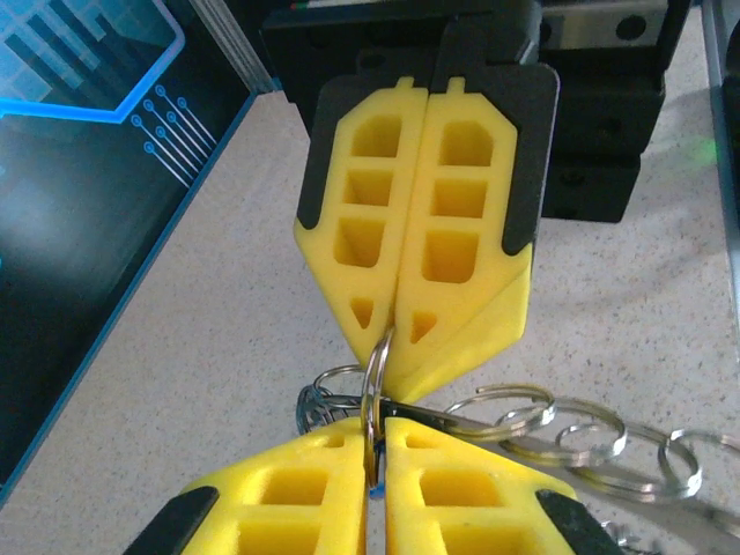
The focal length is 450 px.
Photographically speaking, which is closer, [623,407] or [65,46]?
[623,407]

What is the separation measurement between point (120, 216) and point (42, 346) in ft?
0.699

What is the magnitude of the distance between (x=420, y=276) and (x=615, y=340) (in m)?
0.337

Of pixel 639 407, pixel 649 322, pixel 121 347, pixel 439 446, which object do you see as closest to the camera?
pixel 439 446

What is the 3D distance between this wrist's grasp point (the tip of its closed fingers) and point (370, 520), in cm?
30.9

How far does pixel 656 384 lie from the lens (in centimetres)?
33.3

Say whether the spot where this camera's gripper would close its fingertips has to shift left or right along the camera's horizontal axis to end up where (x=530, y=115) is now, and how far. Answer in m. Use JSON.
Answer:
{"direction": "right", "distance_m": 0.030}

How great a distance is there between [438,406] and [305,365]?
150 millimetres

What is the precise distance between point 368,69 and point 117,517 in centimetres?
52.1

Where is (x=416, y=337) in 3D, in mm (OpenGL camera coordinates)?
(9, -12, -89)

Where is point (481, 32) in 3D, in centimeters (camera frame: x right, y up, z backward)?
(2.4, 5.2, -9.4)

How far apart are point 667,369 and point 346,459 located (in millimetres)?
351

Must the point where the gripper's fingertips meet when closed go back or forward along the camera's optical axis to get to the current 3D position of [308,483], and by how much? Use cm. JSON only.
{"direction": "back", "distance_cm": 2.2}

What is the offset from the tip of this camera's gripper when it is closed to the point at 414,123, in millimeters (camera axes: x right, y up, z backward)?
(8, 66, -1)

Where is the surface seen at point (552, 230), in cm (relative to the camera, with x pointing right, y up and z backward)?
(18.0, 4.6, -44.3)

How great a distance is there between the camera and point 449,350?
8.7 centimetres

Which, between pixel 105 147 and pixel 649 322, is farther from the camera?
pixel 105 147

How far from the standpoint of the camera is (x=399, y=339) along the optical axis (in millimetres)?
87

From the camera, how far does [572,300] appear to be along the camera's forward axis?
0.395 meters

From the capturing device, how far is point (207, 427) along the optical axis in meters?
0.472

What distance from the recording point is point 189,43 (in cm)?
77.9

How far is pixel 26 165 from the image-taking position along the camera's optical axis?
57.3cm

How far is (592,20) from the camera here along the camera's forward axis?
0.101m

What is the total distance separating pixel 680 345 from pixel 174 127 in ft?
2.535

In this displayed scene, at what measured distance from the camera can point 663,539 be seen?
0.283 metres

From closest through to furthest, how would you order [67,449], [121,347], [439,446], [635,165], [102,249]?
[439,446]
[635,165]
[67,449]
[121,347]
[102,249]
